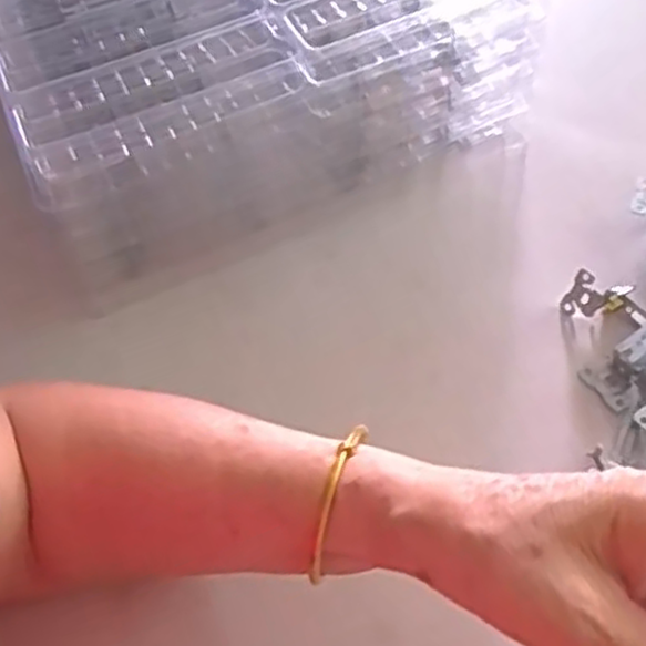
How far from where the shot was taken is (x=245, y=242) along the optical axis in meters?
0.55

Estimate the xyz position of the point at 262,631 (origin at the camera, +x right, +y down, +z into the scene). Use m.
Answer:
(-0.030, 0.149, 0.416)

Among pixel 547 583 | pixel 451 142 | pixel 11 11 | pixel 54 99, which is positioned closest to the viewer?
pixel 547 583

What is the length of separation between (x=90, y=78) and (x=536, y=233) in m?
0.32

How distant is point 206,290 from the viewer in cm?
54.0

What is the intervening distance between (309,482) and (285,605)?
0.10 metres

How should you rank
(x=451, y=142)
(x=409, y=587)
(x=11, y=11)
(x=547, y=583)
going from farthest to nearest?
(x=451, y=142)
(x=11, y=11)
(x=409, y=587)
(x=547, y=583)

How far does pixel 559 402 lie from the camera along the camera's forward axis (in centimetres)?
48.5

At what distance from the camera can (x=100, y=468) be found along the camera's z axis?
369 mm

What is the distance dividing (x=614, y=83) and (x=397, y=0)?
0.21 meters

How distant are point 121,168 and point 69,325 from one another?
0.415 feet

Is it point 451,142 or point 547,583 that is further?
point 451,142

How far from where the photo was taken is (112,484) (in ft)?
1.21

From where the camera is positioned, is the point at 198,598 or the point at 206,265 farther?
the point at 206,265

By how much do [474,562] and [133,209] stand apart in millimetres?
300

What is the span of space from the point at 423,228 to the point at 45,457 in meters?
0.30

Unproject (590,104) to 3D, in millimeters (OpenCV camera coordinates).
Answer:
(211, -172, 617)

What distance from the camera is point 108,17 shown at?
0.51 metres

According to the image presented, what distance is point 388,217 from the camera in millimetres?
563

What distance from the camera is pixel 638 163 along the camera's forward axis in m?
0.60

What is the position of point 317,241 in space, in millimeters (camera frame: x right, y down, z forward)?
(-4, -57, 551)

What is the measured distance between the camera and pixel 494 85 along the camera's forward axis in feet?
1.80

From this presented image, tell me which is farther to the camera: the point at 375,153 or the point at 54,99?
the point at 375,153
